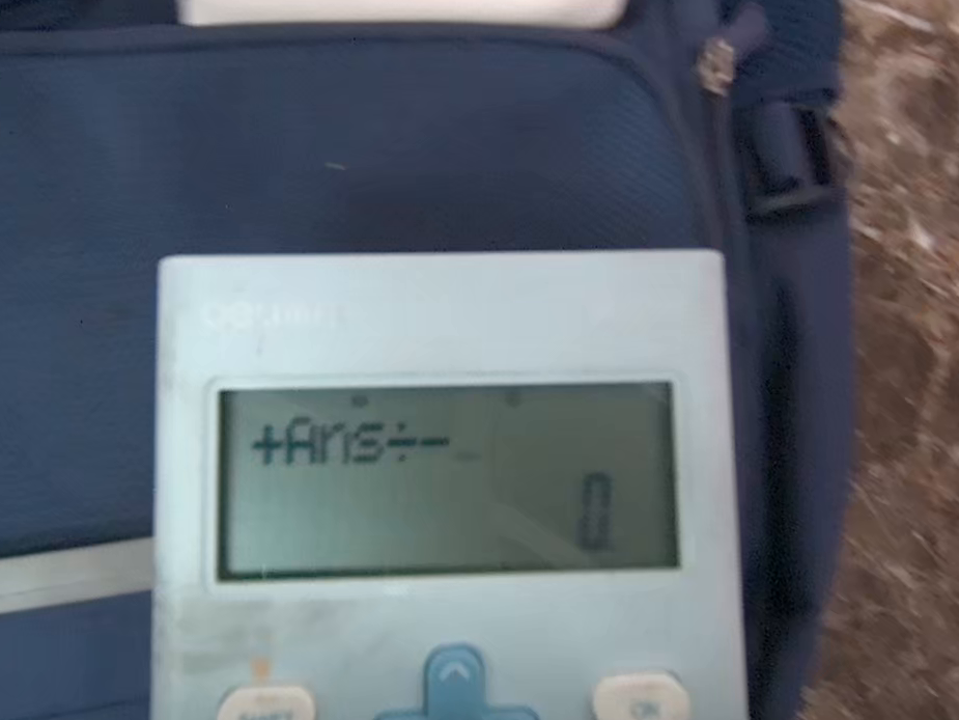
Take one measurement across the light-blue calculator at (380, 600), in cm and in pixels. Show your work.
True size ~ 7.4 cm
Edge pixels: (154, 600), (740, 600)
Size in pixels = 740 - 154 = 586 px
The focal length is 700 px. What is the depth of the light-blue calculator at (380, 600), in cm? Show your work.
Distance = focal length * true size / size in pixels = 700 * 7.4 / 586 = 8.8 cm
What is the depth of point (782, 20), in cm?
22.1
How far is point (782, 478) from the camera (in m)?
0.190
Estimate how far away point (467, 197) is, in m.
0.159
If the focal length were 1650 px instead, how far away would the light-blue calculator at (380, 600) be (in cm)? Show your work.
Distance = focal length * true size / size in pixels = 1650 * 7.4 / 586 = 20.8 cm
